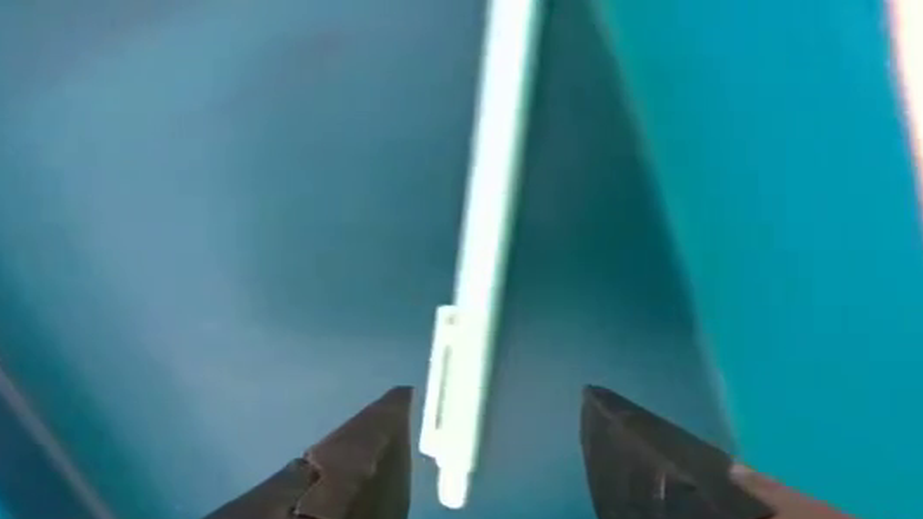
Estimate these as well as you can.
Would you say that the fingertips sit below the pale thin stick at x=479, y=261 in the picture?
yes
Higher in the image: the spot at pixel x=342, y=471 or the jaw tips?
the jaw tips
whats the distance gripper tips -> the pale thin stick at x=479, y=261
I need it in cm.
3.6 centimetres
